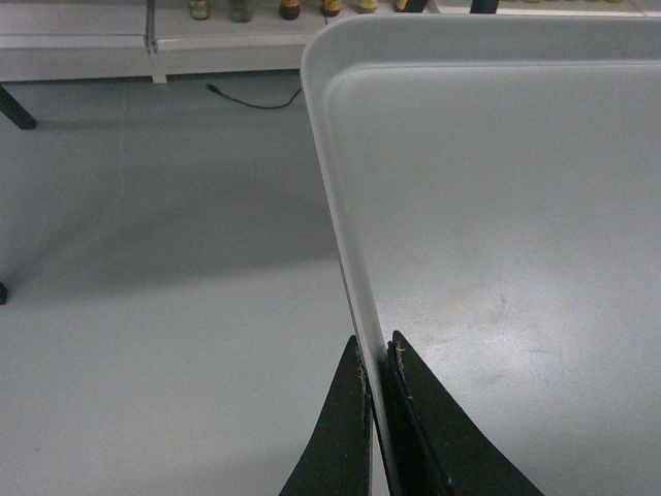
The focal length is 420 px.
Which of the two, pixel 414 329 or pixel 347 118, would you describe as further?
pixel 347 118

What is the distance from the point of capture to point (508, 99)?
0.158 metres

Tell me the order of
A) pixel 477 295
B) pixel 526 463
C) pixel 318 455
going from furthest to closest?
pixel 477 295, pixel 526 463, pixel 318 455

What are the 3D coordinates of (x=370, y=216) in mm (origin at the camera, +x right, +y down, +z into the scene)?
(10, -11, 122)

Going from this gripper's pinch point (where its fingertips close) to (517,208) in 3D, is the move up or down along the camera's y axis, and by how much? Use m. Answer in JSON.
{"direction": "up", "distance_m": 0.037}

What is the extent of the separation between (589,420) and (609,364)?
17mm

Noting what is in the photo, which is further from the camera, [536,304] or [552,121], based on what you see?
[552,121]

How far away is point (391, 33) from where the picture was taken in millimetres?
150

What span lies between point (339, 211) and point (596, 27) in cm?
13.9

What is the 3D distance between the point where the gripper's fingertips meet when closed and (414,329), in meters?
0.012

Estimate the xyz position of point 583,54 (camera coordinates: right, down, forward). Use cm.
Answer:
(10.2, -8.3, 17.2)

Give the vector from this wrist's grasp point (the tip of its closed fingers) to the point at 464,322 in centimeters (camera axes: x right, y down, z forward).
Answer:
(2.4, -0.5, 0.8)

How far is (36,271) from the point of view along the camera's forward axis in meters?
0.988

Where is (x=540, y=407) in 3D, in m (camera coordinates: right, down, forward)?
(0.049, 0.037, 0.099)

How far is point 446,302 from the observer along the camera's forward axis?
111 millimetres

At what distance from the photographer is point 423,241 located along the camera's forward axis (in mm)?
120

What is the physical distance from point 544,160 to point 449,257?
0.189ft

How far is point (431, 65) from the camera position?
16.0 centimetres

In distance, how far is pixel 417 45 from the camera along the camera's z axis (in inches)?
6.07

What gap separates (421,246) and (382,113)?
2.19 inches

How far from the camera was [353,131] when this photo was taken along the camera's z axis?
0.141 m

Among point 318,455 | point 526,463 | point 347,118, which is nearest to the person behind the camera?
point 318,455

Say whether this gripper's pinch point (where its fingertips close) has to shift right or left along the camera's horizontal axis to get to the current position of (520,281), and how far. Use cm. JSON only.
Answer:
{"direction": "right", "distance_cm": 4.3}

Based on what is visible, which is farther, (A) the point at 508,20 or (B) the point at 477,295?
(A) the point at 508,20

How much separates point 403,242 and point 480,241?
2.4 centimetres

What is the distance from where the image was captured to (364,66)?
155 millimetres

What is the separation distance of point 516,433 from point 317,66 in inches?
4.93
